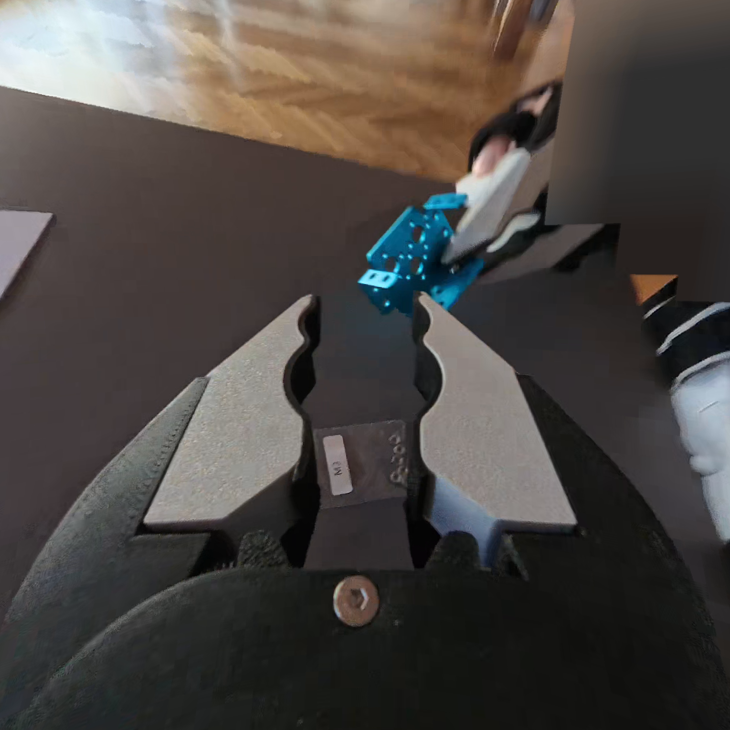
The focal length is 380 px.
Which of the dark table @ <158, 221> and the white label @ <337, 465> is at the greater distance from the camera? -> The dark table
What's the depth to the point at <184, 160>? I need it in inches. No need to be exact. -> 12 in
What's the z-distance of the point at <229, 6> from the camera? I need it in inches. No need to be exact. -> 122 in
